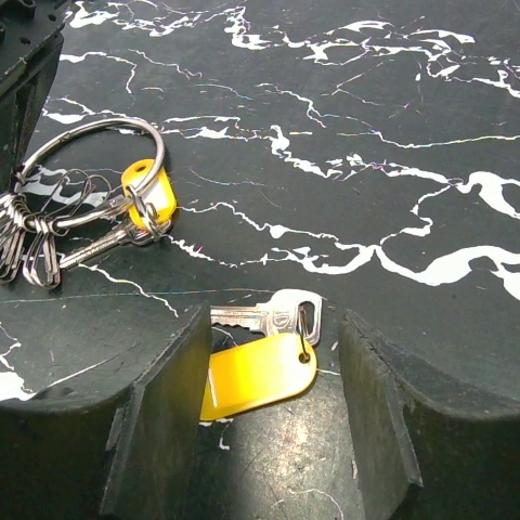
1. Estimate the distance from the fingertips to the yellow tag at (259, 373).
That's about 20 millimetres.
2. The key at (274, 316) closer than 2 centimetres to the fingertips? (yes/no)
Yes.
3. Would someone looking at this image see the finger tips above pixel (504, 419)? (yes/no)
Yes.
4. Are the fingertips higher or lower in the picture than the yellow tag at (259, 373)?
The fingertips are higher in the picture.
